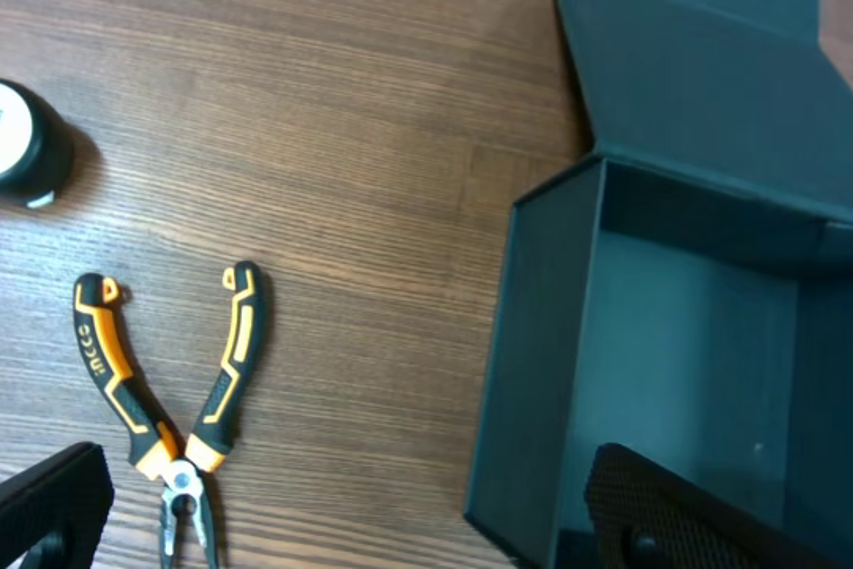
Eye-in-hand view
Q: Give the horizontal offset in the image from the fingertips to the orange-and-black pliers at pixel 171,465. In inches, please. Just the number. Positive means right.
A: -3
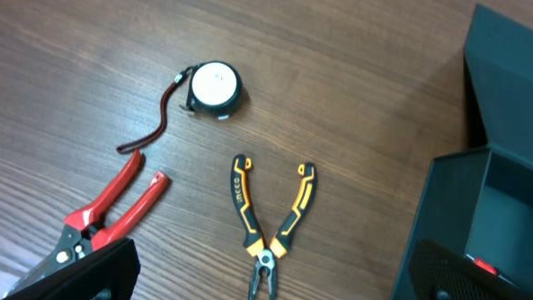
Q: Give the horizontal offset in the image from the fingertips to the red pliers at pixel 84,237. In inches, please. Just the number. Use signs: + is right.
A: -7
